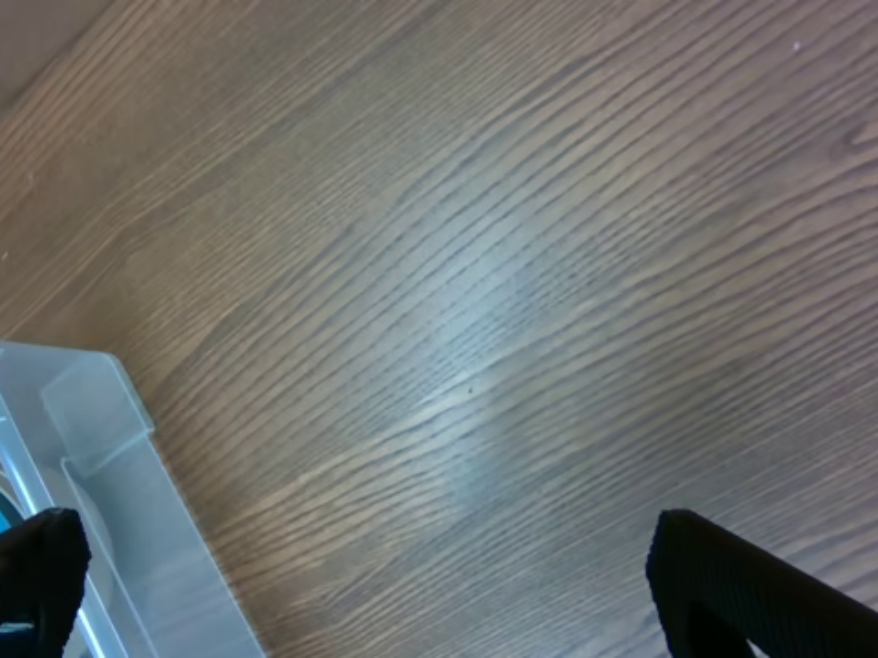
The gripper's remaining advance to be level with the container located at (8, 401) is nineteen centimetres.
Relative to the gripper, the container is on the left.
